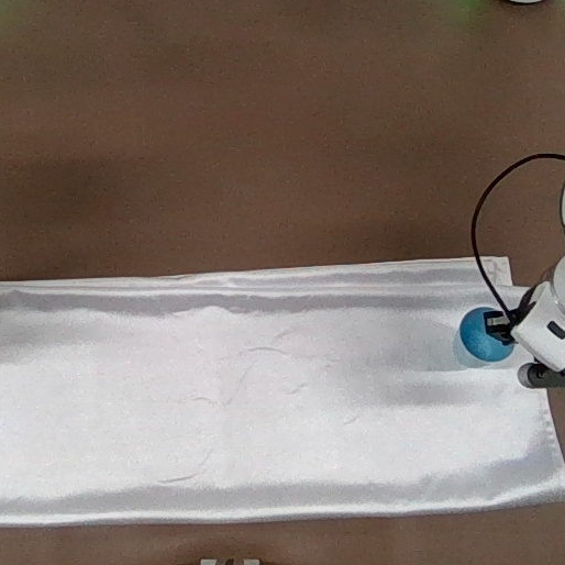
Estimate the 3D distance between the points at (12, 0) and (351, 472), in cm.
96.2
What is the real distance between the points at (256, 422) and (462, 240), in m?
0.420
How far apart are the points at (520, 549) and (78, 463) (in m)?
0.605
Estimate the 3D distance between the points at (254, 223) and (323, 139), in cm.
18.4
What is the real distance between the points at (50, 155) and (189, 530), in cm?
61.2
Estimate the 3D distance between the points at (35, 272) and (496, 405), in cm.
69.9
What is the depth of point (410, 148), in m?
1.164
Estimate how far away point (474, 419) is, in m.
1.010
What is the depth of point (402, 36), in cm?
123.3
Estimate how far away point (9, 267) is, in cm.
111.2
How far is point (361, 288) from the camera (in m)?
1.066
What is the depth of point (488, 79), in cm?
120.0
